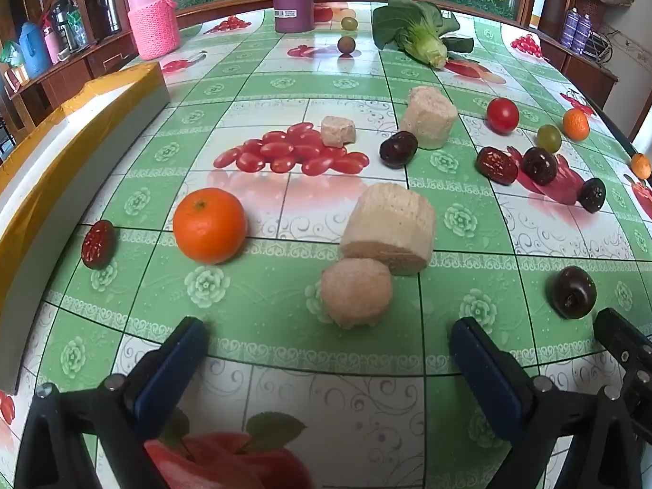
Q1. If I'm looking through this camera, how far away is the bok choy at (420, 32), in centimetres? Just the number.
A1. 26.3

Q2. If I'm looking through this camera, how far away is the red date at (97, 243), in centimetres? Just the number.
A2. 12.2

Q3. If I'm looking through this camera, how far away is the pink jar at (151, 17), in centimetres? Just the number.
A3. 29.3

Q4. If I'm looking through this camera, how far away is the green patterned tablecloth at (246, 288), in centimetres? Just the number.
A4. 12.4

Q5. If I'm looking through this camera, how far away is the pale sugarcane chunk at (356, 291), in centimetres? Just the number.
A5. 10.6

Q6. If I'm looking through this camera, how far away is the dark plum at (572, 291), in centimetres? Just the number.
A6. 10.1

